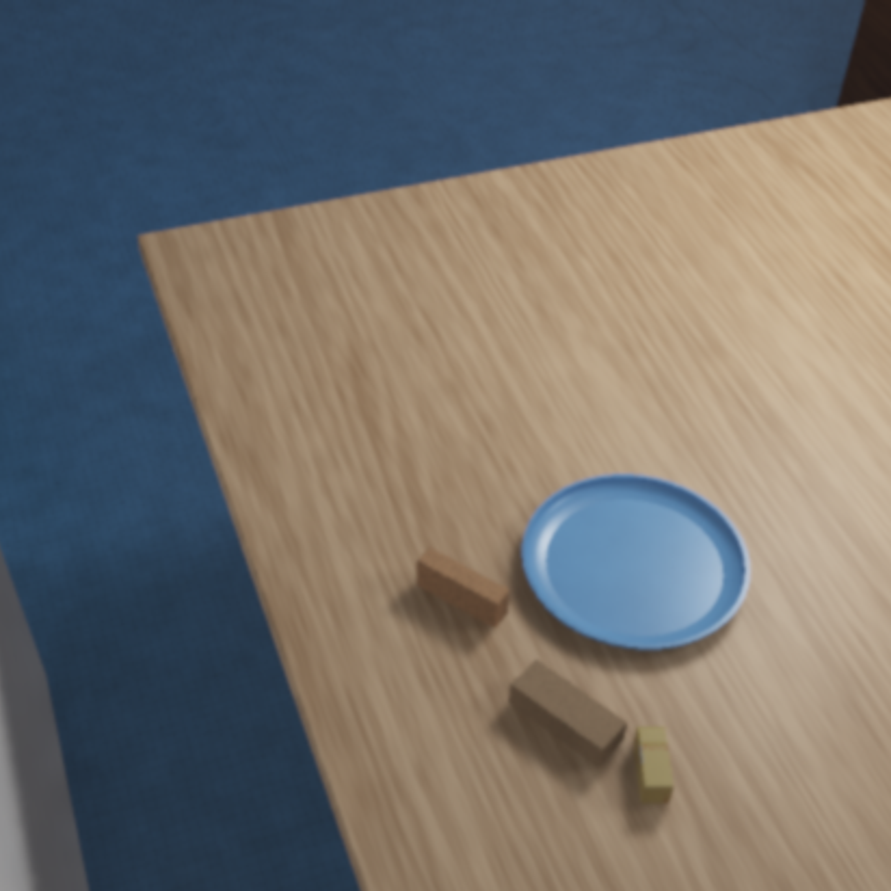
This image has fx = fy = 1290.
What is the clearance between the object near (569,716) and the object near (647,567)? Approx. 0.05 m.
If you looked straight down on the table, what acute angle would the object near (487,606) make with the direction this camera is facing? Approx. 56 degrees.
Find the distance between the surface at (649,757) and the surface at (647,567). Approx. 0.22 m.
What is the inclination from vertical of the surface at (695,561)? Approx. 90 degrees.
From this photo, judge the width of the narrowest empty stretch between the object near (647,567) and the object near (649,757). Approx. 0.09 m.
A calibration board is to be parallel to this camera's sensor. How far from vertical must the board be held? Approx. 45 degrees.
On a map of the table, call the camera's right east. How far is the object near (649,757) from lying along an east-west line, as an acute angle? Approx. 89 degrees.
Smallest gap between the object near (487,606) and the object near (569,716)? Approx. 0.06 m.
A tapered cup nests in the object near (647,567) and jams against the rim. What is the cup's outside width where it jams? Approx. 0.20 m.
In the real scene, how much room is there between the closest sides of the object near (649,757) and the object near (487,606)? Approx. 0.16 m.
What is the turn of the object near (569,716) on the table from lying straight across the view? Approx. 41 degrees.
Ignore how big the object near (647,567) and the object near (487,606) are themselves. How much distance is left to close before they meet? Approx. 0.03 m.
